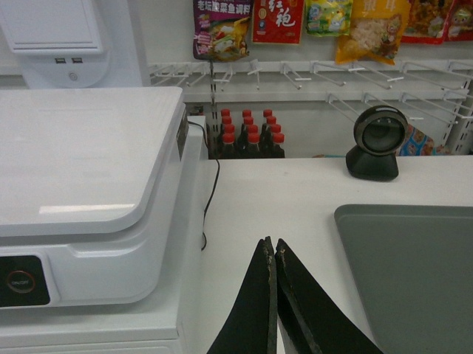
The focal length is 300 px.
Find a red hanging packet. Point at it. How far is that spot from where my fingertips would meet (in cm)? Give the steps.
Where the fingertips would meet: at (270, 250), depth ≈ 10.0 cm
Red hanging packet: at (277, 21), depth ≈ 87.2 cm
Forward = object depth - fingertip depth = 87.2 - 10.0 = 77.2 cm
Right of the fingertips ≈ 8.7 cm
Down from the fingertips ≈ -49.8 cm
Straight-line distance = sqrt(forward^2 + right^2 + down^2) = sqrt(77.2^2 + 8.7^2 + (-49.8)^2) = 92.3 cm
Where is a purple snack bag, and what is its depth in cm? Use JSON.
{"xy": [220, 29], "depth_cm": 86.0}
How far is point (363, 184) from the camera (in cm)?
56.8
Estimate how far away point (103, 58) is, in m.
0.449
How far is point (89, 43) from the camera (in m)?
0.423
